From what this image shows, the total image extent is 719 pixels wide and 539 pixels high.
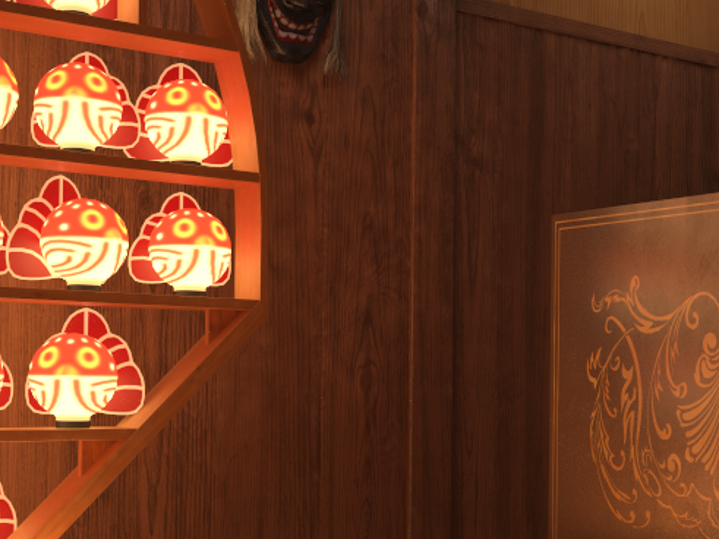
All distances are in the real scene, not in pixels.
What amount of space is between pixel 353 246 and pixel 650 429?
1171mm

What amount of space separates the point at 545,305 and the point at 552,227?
111 centimetres

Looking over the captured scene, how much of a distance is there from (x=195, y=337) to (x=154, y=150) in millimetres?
656

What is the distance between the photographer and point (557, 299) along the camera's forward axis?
229 centimetres

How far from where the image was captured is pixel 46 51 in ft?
9.03

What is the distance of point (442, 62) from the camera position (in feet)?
10.7

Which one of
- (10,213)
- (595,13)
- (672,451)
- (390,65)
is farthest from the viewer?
(595,13)

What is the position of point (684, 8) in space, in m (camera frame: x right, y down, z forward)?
(0.94, -0.75, 3.73)

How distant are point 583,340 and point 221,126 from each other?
721 mm

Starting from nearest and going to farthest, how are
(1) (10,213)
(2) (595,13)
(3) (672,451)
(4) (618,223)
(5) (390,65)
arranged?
(3) (672,451), (4) (618,223), (1) (10,213), (5) (390,65), (2) (595,13)

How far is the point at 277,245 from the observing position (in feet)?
9.84

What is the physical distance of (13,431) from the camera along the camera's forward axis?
79.8 inches

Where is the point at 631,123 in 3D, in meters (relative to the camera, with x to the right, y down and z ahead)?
(0.76, -0.41, 3.60)

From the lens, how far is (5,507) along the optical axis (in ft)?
6.94

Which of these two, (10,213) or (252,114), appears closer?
(252,114)

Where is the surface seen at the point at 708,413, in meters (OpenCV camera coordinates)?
(0.55, 0.23, 2.00)

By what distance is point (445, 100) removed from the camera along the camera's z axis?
128 inches

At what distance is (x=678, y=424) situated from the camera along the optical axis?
204 cm

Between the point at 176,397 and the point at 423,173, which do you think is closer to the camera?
the point at 176,397

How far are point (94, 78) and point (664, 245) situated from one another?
956mm

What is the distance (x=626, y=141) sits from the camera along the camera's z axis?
3.59m

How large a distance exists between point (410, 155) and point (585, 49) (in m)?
0.66
